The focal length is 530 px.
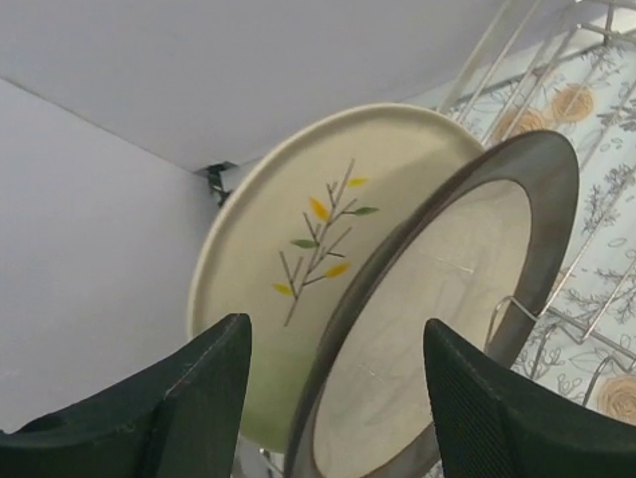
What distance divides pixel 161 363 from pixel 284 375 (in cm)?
18.0

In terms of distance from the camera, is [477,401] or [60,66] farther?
[60,66]

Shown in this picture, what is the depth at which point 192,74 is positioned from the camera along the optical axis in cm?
37.4

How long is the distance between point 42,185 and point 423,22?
27.6cm

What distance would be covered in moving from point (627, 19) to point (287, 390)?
0.351 metres

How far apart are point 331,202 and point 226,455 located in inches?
6.49

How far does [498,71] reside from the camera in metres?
0.402

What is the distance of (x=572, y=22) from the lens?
375mm

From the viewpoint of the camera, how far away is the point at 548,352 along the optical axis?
34.8 cm

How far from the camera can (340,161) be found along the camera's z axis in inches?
10.36

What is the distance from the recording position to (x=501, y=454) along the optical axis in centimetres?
7.4

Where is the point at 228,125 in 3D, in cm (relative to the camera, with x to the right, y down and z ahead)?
(-7.3, -9.3, 44.0)

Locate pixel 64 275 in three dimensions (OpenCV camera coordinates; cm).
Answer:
(-15.5, 2.2, 32.6)

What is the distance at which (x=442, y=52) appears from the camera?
40.3 cm

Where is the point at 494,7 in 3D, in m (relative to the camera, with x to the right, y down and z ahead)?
(0.123, -0.161, 0.367)

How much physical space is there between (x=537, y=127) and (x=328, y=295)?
0.711ft

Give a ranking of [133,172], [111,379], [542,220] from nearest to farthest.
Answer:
[542,220] < [111,379] < [133,172]

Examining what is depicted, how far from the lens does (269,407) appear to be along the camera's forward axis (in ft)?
0.898

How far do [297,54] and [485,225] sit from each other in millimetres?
194

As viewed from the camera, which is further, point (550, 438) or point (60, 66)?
point (60, 66)

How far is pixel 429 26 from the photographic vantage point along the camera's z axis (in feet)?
1.229

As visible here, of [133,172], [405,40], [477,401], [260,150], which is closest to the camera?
[477,401]
